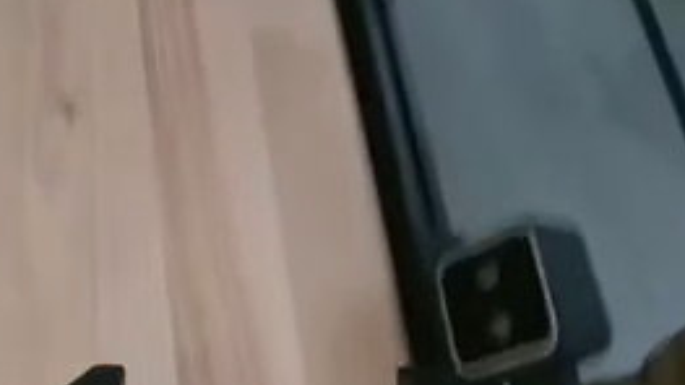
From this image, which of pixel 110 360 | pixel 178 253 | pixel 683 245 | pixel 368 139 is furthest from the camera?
pixel 683 245

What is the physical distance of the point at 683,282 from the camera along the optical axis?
6.570 feet

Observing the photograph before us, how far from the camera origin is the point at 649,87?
2.325 metres

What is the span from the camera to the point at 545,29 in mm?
2189

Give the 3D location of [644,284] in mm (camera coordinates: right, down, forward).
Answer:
(622, 200, 1921)

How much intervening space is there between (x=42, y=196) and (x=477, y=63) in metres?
1.773

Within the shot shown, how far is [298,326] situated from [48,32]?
5.40 inches

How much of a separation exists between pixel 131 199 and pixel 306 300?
0.072 metres

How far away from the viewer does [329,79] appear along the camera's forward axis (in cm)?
36.2

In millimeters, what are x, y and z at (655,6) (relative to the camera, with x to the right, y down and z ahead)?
(827, -500, 2539)

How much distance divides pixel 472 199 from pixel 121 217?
150.6 centimetres

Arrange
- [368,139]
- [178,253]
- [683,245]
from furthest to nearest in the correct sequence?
[683,245] → [368,139] → [178,253]

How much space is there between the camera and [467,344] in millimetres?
306

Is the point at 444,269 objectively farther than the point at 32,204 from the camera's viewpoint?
Yes

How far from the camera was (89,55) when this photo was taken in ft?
0.977

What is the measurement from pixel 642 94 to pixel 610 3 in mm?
290

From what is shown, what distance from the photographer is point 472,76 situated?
1.937m

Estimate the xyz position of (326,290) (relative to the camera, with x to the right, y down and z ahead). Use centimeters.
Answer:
(-0.7, 3.6, 30.9)

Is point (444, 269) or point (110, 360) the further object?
point (444, 269)

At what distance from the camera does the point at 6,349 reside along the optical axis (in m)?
0.231

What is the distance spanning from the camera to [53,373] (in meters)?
0.237

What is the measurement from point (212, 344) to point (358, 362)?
0.057 m

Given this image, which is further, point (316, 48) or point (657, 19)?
point (657, 19)
